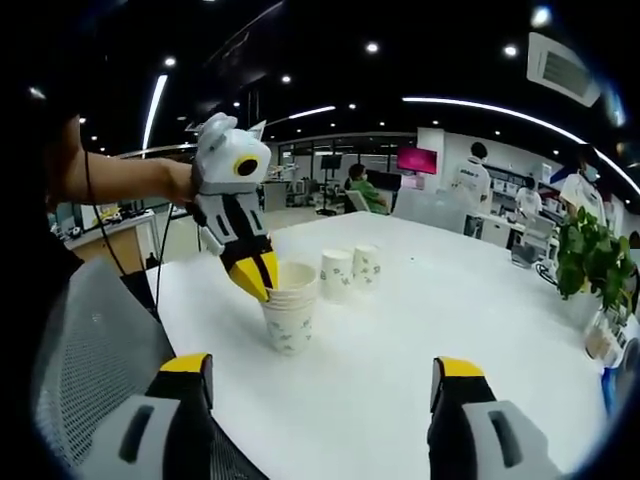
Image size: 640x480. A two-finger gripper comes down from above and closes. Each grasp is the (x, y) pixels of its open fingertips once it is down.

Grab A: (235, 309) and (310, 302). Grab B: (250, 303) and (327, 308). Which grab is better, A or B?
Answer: B

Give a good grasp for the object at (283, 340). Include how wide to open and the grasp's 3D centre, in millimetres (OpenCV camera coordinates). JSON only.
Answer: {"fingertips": [[251, 313], [326, 302]], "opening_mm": 85, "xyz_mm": [-33, 56, 225]}

